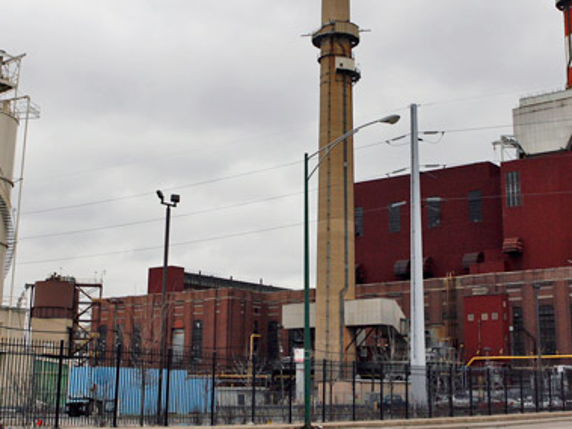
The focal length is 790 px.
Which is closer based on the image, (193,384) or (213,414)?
(213,414)

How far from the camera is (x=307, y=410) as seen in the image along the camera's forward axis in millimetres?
27320

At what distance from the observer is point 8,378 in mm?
38582

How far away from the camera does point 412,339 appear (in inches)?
1976

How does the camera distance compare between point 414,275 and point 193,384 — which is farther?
point 414,275

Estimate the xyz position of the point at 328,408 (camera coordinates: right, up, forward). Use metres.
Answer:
(2.06, -9.39, 38.42)

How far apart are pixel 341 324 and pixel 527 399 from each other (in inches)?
1000

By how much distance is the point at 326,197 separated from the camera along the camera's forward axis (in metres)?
76.3

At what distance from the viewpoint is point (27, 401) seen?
1170 inches

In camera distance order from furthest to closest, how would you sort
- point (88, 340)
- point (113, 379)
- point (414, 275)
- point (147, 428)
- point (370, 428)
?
1. point (88, 340)
2. point (414, 275)
3. point (113, 379)
4. point (370, 428)
5. point (147, 428)

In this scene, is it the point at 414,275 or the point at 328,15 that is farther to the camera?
the point at 328,15

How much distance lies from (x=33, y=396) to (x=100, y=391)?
2236 centimetres

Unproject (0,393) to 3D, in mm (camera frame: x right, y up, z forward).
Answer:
(-12627, -7930, 35742)

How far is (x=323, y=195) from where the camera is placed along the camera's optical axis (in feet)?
251

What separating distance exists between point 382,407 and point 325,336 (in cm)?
4177

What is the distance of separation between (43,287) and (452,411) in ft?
161

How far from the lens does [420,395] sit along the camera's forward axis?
4694 centimetres

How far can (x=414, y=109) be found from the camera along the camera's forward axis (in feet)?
175

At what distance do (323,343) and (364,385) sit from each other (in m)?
10.7

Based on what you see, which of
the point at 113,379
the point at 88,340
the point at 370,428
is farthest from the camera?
the point at 88,340

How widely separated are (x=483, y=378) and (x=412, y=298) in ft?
92.7

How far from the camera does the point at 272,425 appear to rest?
30.4m

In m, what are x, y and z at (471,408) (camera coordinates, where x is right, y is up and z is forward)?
(9.32, -9.74, 39.54)
